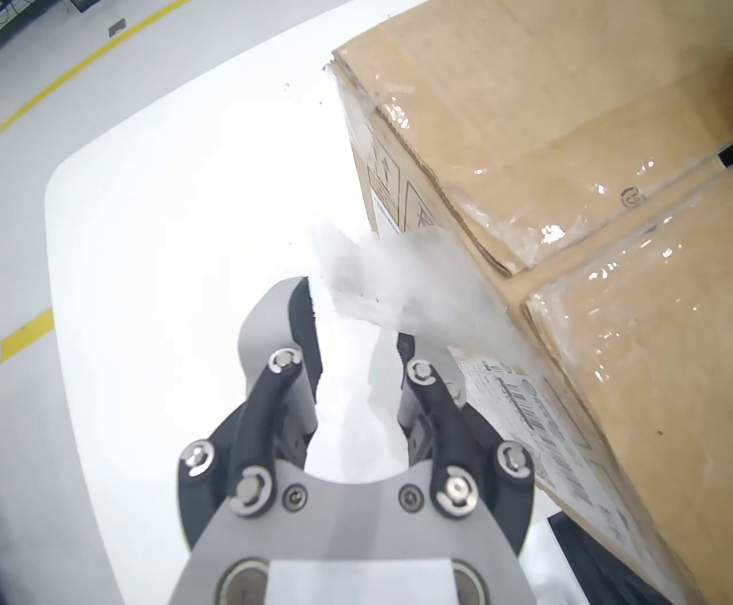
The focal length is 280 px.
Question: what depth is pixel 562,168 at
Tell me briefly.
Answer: Approximately 8.9 centimetres.

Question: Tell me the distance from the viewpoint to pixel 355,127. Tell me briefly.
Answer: About 12.6 centimetres.

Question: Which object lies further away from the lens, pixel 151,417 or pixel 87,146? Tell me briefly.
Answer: That would be pixel 87,146.

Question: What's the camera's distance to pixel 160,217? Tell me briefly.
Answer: Looks like 30.9 centimetres.

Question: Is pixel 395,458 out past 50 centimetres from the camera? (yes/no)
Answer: No

